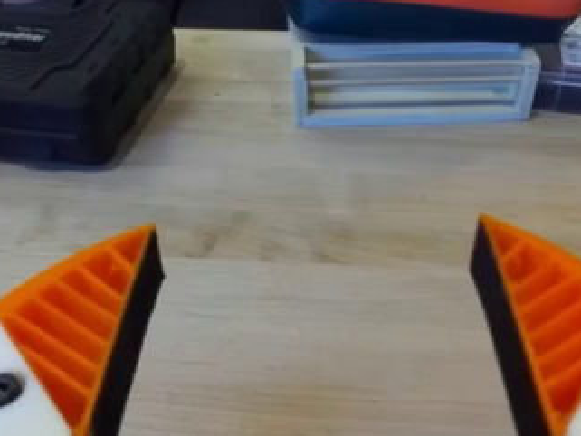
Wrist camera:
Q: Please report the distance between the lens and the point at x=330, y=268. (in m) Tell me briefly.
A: Somewhere near 0.397 m.
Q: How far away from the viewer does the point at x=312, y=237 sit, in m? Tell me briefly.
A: Looks like 0.418 m.
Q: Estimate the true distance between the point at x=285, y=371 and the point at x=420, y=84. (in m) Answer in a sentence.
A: My estimate is 0.259 m.
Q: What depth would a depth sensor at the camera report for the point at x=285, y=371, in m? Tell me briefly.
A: 0.343 m from the camera.
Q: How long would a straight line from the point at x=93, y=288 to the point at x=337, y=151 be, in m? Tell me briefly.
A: ~0.345 m
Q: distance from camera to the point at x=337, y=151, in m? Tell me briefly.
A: 0.486 m or so.
